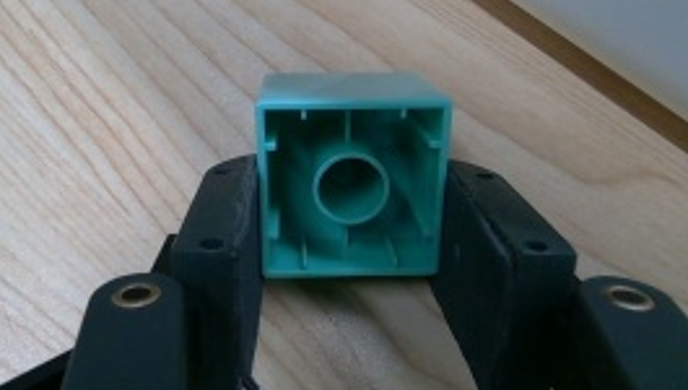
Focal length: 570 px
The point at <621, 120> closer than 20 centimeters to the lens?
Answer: Yep.
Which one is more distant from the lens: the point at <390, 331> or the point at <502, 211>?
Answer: The point at <390, 331>.
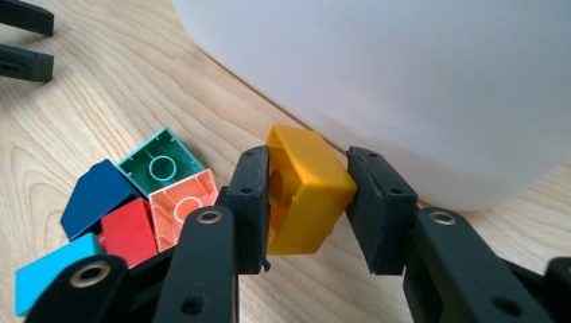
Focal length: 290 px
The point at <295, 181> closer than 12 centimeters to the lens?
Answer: Yep.
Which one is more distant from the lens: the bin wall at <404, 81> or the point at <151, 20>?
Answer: The point at <151, 20>.
